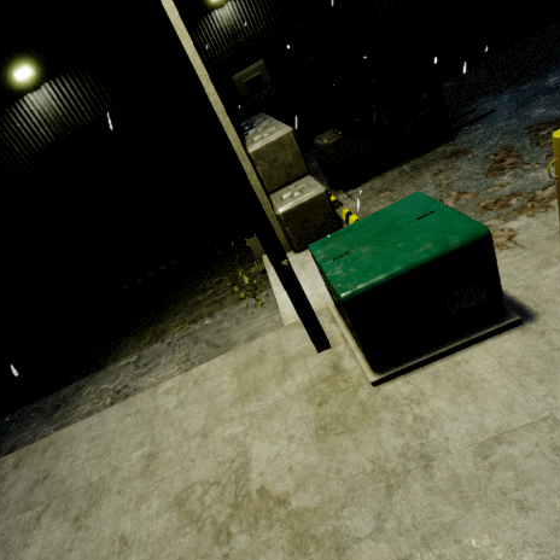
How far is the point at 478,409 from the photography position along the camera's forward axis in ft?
10.9

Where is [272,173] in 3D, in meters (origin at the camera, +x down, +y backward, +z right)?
(-2.08, -7.63, -0.20)

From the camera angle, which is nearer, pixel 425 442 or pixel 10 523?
pixel 425 442

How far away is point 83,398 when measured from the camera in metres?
7.14

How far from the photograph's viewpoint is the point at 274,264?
13.1 ft

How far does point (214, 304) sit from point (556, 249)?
5.84 metres

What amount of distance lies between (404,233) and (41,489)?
5.33 m

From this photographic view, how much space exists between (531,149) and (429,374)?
502 cm

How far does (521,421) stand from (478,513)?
0.81m

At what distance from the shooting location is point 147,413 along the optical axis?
501 centimetres

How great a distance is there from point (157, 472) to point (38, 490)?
1.92 metres

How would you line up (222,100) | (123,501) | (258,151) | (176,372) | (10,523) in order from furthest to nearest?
(222,100) → (258,151) → (176,372) → (10,523) → (123,501)

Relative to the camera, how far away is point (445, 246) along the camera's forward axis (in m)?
3.48

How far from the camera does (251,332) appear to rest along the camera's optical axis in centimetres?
658

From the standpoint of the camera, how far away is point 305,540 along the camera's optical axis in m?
2.98

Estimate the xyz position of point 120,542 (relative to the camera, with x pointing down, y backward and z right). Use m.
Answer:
(2.56, -3.58, -1.57)

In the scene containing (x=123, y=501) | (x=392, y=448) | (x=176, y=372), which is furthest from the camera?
(x=176, y=372)

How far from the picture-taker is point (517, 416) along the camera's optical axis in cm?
316

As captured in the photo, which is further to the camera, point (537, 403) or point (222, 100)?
point (222, 100)

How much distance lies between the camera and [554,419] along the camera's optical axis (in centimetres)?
304

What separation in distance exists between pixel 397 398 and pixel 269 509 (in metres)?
1.52

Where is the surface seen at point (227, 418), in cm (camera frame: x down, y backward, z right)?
(159, -436, -62)

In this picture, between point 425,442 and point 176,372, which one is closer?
point 425,442
